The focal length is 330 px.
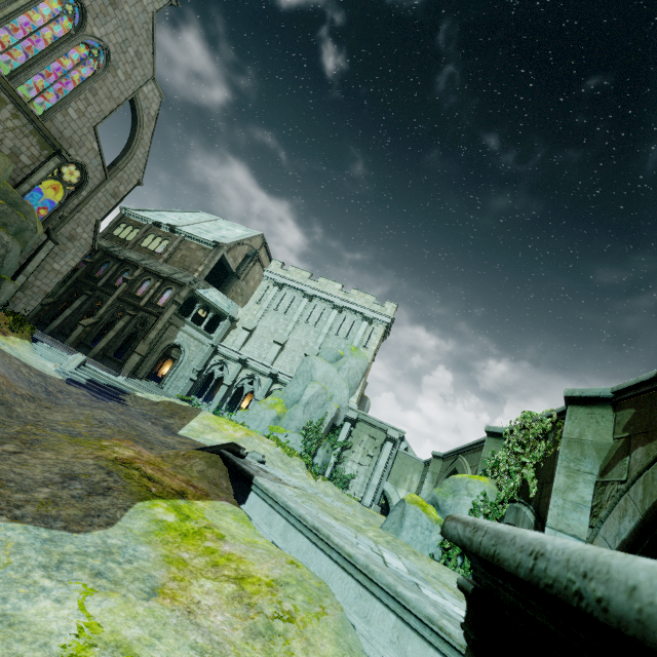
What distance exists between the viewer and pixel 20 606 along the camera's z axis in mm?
2842

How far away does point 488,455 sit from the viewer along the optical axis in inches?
460

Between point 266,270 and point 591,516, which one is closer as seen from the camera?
point 591,516

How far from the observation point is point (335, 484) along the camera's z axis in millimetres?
24078

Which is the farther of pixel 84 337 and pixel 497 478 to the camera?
pixel 84 337

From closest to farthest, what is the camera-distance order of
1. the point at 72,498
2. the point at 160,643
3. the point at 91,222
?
the point at 160,643 < the point at 72,498 < the point at 91,222

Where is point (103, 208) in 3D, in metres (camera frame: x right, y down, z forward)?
(-17.34, -9.20, 25.28)

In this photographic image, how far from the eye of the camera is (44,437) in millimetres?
7984

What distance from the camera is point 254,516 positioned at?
796cm

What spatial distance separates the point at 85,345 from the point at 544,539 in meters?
33.5

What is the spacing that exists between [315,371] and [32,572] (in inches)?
932

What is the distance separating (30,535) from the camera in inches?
156

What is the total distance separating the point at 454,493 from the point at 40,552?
402 inches

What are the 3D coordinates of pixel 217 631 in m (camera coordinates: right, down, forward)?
(-1.25, 3.40, 3.68)

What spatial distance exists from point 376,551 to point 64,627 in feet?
18.9

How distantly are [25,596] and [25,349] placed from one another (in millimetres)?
19479

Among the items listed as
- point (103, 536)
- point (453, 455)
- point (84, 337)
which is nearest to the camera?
point (103, 536)

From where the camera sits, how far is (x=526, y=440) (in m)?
9.53

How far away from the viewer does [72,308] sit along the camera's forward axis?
1118 inches

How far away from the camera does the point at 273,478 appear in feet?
36.0

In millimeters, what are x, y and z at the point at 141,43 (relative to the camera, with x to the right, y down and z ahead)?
(-13402, -20379, 23500)

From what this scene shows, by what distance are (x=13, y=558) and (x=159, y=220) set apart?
37922 millimetres

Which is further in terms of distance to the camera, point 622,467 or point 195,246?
point 195,246
